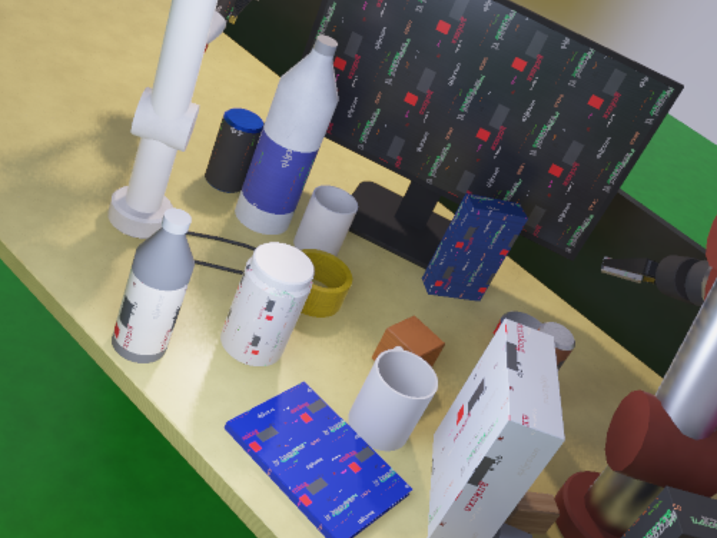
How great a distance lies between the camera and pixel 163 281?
991mm

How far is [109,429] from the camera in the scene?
2150mm

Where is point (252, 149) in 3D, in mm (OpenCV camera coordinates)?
(-163, -184, 1363)

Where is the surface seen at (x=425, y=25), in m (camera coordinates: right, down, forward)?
(0.101, -0.365, 1.318)

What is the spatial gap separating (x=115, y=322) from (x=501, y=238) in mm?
580

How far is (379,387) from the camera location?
3.456ft

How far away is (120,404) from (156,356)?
1.22m

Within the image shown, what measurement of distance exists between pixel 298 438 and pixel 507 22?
2.196 feet

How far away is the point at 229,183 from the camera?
1.39 metres

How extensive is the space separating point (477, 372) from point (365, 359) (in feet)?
0.67

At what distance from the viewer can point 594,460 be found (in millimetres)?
1228

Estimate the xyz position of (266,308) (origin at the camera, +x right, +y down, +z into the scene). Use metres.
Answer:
(-0.110, 0.047, 1.066)

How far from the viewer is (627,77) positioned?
1269 millimetres

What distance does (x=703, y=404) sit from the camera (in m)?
0.98

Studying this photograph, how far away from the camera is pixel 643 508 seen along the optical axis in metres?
1.05

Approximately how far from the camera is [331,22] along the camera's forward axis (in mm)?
1359
